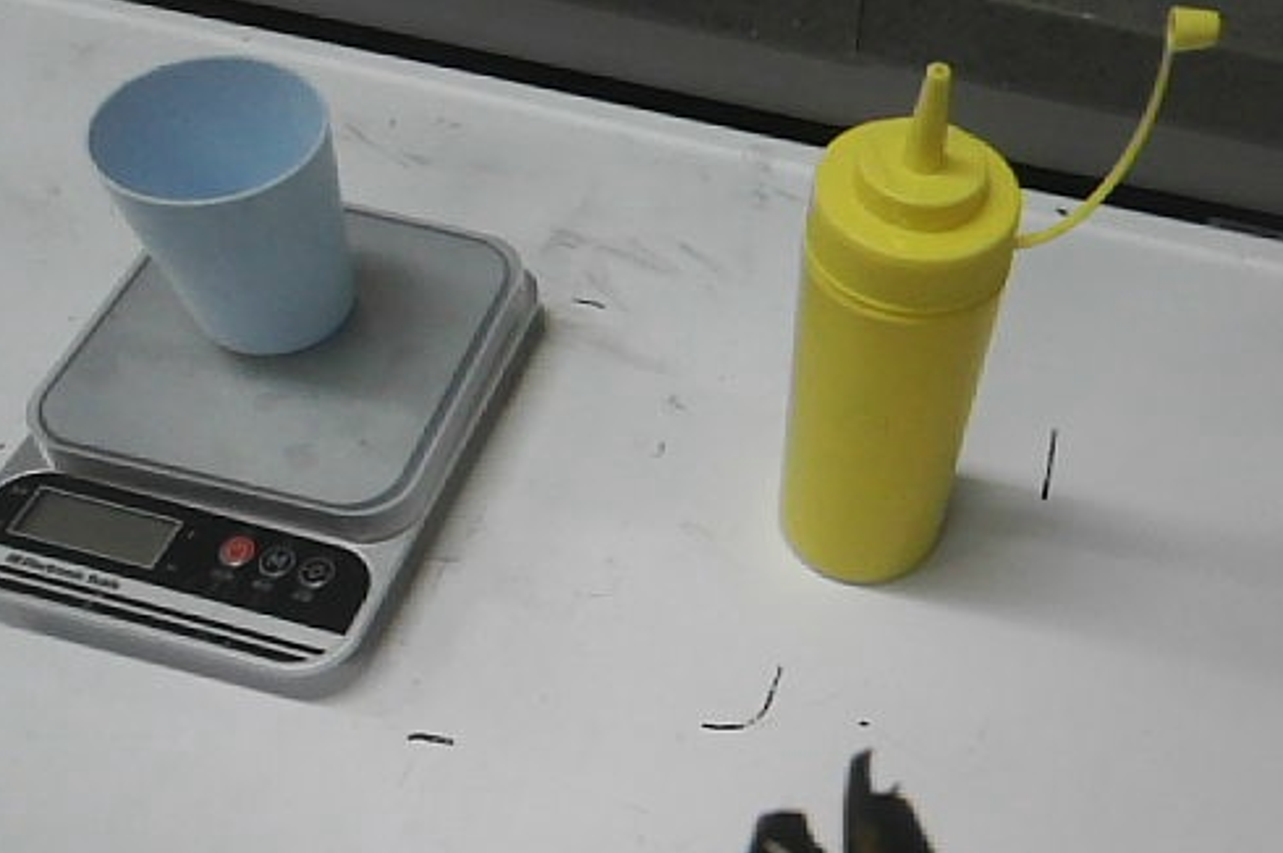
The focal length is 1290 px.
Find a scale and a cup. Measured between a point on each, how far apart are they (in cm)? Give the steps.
Scale: pixel (213, 511), depth ≈ 45.6 cm
Cup: pixel (208, 150), depth ≈ 45.4 cm
Gap across the image ≈ 12.6 cm
Depth gap = 45.6 - 45.4 = 0.2 cm
Distance = √(gap across the image² + depth gap²) = √(12.6² + 0.2²) = 12.6 cm
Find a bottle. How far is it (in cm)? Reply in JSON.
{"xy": [912, 228], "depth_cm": 35.6}
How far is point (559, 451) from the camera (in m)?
0.511
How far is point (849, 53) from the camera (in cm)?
57.9
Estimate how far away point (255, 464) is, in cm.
45.1
